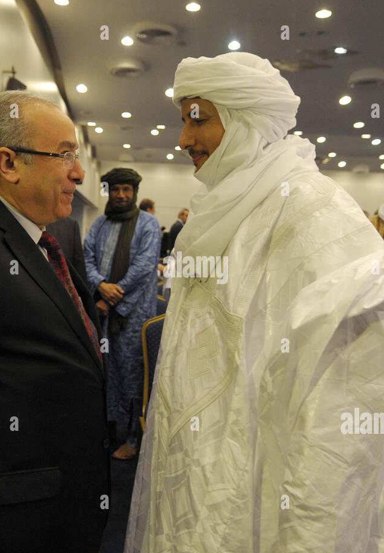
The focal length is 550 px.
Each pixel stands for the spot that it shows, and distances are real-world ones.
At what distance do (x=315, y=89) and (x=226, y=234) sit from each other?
29.4ft

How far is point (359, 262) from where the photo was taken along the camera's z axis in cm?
102

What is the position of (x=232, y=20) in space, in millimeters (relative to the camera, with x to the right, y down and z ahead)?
(486, -3104, 6735)

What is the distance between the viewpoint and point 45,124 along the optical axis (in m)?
1.20

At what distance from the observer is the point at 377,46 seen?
7.41 meters

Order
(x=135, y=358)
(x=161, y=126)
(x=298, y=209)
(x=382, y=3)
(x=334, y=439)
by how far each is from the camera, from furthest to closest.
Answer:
(x=161, y=126) → (x=382, y=3) → (x=135, y=358) → (x=298, y=209) → (x=334, y=439)

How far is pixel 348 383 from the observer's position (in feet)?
3.24

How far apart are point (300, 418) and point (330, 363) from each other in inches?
4.5

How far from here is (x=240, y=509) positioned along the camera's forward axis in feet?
3.45

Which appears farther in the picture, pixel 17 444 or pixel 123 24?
pixel 123 24

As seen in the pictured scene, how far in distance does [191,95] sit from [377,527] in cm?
104

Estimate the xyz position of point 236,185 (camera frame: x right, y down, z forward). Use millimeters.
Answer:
(98, -198, 1203)

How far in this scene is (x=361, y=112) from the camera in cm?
1065

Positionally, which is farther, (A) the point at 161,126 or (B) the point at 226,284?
(A) the point at 161,126

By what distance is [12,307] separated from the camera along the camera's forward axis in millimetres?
1050

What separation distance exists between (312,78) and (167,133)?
4.47 meters

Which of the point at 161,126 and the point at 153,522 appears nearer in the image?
the point at 153,522

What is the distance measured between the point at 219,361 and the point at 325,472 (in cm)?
33

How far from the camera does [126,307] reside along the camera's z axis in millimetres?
3500

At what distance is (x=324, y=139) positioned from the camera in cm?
1270

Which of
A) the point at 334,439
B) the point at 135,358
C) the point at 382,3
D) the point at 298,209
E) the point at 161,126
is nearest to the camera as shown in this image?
the point at 334,439

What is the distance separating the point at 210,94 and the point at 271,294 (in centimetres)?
50

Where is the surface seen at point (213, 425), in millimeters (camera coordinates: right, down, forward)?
(45, 314, 1136)
